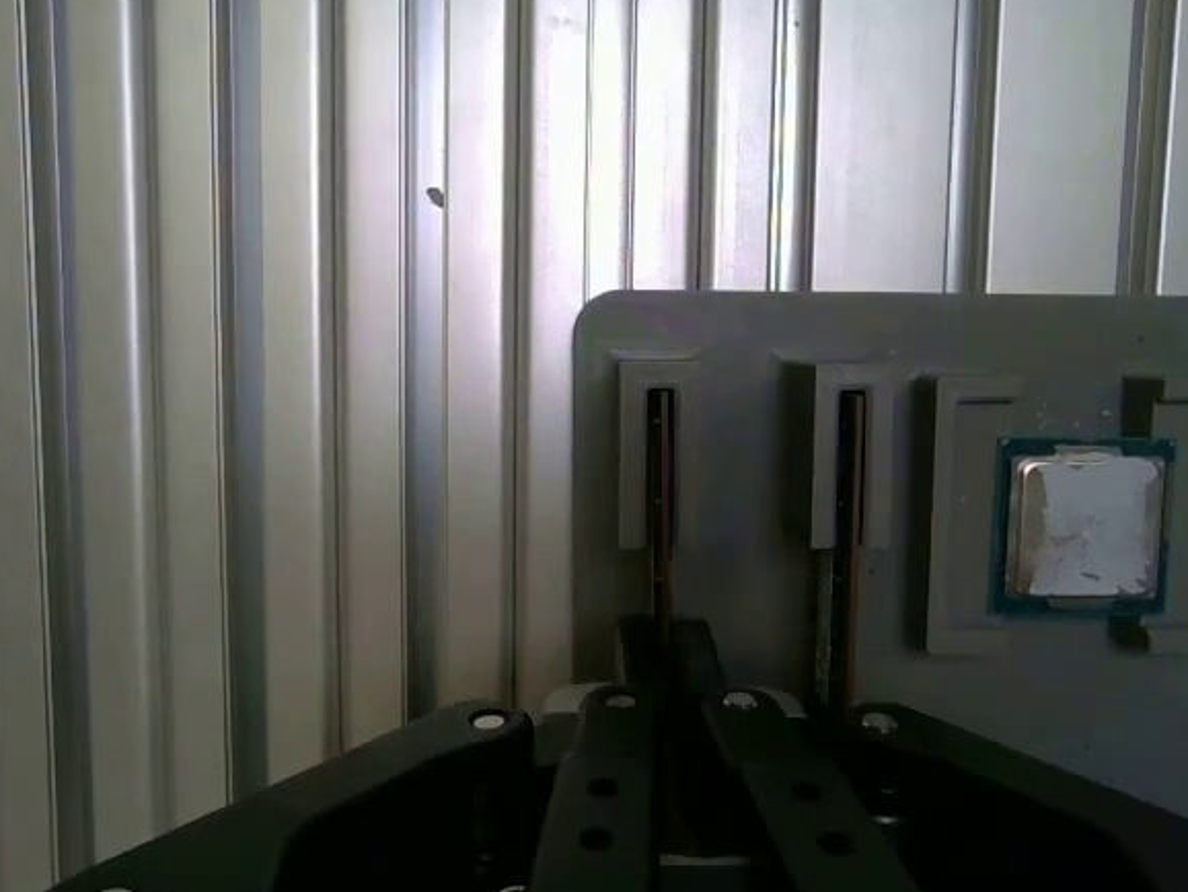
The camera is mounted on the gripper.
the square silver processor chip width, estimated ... 3.1 centimetres.
